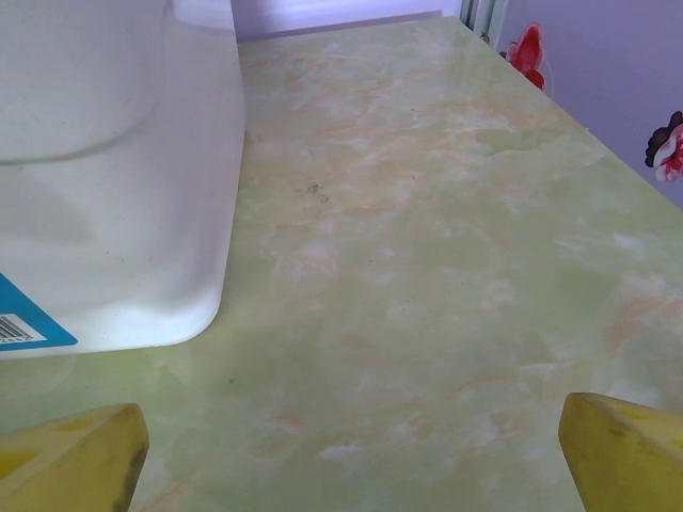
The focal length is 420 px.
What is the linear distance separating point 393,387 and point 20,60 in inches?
5.73

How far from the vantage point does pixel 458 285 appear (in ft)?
0.635

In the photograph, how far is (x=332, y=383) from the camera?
0.536 feet

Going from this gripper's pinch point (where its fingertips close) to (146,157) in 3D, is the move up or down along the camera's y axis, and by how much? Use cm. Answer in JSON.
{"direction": "up", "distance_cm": 6.2}

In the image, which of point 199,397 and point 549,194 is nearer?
point 199,397

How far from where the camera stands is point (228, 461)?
0.477 feet

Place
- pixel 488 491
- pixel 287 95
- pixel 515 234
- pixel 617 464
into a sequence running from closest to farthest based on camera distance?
pixel 617 464 → pixel 488 491 → pixel 515 234 → pixel 287 95

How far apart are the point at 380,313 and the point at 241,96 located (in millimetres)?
181

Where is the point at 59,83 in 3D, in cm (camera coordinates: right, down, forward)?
(-5.6, -3.4, 8.0)

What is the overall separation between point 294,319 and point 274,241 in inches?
1.92

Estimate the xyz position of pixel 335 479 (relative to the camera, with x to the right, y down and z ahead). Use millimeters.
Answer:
(-3, 76, 141)

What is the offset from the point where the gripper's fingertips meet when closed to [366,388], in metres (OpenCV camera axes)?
(0.007, 0.015, 0.069)

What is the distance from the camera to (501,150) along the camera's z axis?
0.859 ft

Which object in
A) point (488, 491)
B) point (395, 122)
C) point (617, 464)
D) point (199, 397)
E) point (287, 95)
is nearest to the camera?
point (617, 464)

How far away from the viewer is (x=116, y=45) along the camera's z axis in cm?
8.8

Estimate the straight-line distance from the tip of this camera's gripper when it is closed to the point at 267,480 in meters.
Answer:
0.069

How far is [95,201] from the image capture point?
4.05 inches

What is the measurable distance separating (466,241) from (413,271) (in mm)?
35

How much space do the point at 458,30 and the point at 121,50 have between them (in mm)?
374

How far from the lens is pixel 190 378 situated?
166mm

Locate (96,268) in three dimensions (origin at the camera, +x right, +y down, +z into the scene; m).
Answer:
(-0.074, 0.003, 0.123)

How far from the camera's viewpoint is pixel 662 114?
11.32 inches

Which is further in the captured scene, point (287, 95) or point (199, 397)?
point (287, 95)

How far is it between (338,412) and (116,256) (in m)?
0.094

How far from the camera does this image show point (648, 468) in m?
0.068

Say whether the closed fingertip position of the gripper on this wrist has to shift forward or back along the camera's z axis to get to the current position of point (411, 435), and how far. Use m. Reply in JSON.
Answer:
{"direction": "forward", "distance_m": 0.057}

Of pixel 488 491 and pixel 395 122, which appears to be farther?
pixel 395 122
